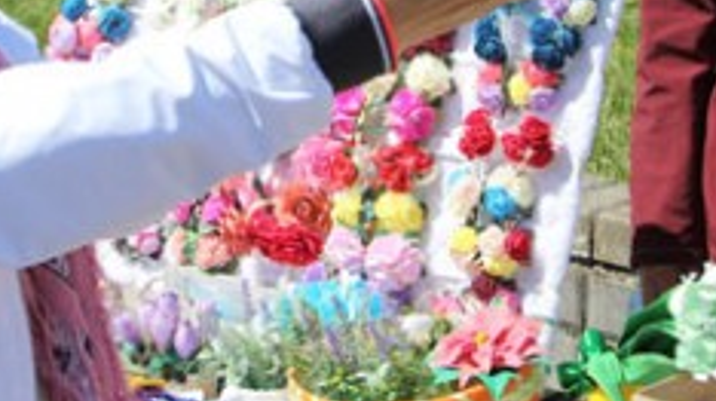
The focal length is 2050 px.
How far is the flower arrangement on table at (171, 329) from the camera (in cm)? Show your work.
Edge pixels: (114, 328), (215, 328)
Actual span ≈ 17.4 cm
Span in pixels = 215 − 114 = 101 px
Distance = focal length × actual span / span in pixels = 2050 × 17.4 / 101 = 353.2 cm
